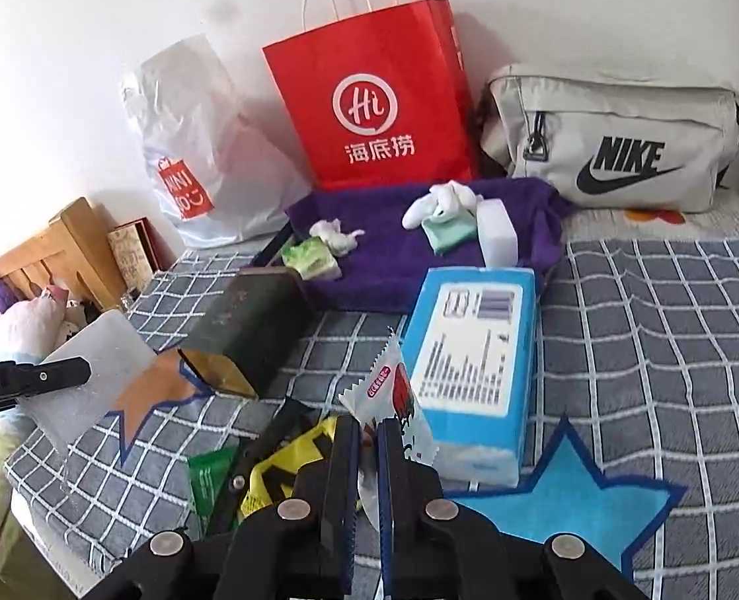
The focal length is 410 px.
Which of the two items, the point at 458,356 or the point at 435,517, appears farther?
the point at 458,356

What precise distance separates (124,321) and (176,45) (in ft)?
1.242

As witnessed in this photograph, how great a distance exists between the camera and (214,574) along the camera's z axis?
2.37 inches

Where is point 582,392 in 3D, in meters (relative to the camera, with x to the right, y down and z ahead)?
(0.159, 0.067, 0.269)

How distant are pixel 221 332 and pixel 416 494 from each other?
11.62 inches

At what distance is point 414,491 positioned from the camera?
3.38 inches

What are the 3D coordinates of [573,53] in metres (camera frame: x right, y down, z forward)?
(0.286, -0.353, 0.447)

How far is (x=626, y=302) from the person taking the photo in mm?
315

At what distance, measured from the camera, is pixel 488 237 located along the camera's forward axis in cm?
36.8

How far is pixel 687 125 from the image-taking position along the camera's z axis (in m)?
0.340

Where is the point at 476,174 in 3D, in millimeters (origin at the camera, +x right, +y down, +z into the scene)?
(141, -167, 512)

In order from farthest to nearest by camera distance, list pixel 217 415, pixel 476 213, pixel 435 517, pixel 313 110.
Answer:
pixel 313 110 > pixel 476 213 > pixel 217 415 > pixel 435 517

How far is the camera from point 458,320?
283 mm

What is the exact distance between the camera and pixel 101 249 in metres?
0.920

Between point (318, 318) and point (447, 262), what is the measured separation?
5.82 inches

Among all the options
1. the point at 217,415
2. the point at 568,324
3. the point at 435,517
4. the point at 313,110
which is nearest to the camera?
the point at 435,517

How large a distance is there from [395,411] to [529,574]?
0.075 meters

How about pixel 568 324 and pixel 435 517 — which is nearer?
pixel 435 517

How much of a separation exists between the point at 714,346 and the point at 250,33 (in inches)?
29.10

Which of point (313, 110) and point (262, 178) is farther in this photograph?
point (262, 178)

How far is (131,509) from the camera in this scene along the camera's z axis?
286 mm

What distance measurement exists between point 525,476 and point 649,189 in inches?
14.90

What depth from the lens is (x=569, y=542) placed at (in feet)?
0.203
